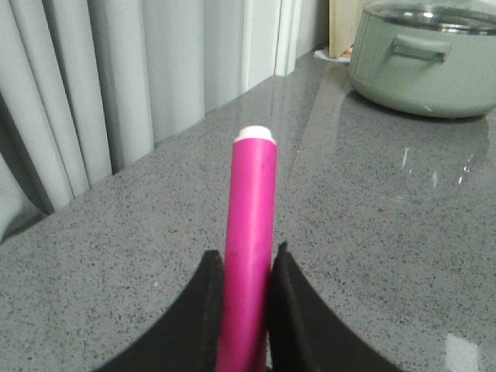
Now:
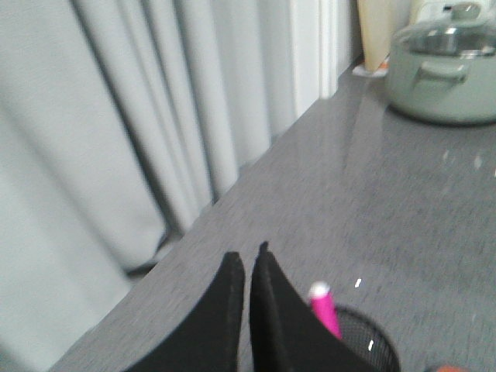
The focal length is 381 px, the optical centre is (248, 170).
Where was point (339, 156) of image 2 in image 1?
[286, 137]
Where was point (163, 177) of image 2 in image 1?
[19, 121]
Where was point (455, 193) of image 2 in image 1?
[425, 192]
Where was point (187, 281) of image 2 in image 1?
[29, 284]
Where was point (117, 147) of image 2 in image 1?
out of view
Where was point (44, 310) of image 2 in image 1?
out of view
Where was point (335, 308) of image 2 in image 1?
hidden
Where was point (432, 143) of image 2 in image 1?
[398, 134]
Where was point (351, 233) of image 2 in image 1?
[289, 231]
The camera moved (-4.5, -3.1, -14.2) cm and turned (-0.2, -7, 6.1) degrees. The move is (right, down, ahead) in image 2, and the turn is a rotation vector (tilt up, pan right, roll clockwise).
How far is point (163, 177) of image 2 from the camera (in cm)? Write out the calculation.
In image 1: (19, 121)
Lens distortion: small
Corrected for the turn = (19, 121) rotated by (0.2, 7, -6.1) degrees = (75, 143)
Shift in x = 75 - 163 = -88 px
Pixels from centre = 75 - 248 = -173 px
Depth = (focal length * move right - pixels from centre * move ahead) / shift = (381 * (-4.5) - (-173) * (-14.2)) / (-88) = (-1714.5 - 2456.6) / (-88) = -4171.1 / (-88) = 47.4 cm
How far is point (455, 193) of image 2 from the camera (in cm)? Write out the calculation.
In image 1: (425, 192)
Lens distortion: small
Corrected for the turn = (425, 192) rotated by (0.2, 7, -6.1) degrees = (487, 169)
Shift in x = 487 - 455 = 32 px
Pixels from centre = 487 - 248 = 239 px
Depth = (focal length * move right - pixels from centre * move ahead) / shift = (381 * (-4.5) - 239 * (-14.2)) / 32 = (-1714.5 - (-3393.8)) / 32 = 1679.3 / 32 = 52.5 cm
